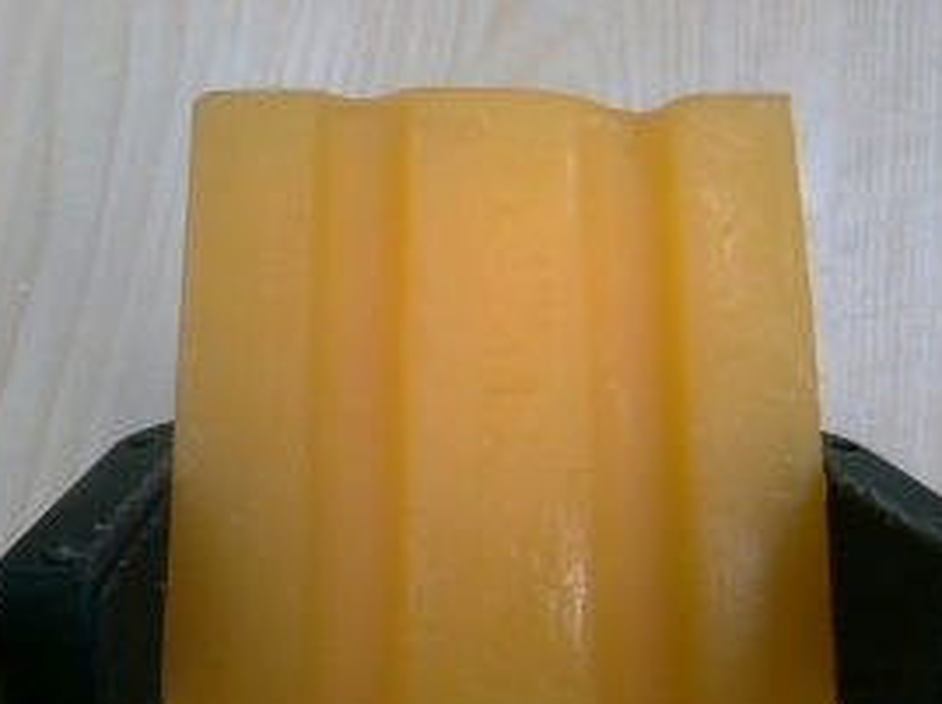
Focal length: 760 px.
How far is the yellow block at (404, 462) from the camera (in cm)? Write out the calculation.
True size ~ 6.6 cm
Edge pixels: (173, 462), (821, 462)
Apparent size = 821 - 173 = 648 px
Depth = focal length * true size / apparent size = 760 * 6.6 / 648 = 7.7 cm
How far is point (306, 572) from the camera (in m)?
0.076
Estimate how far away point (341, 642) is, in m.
0.075
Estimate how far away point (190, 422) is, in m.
0.078
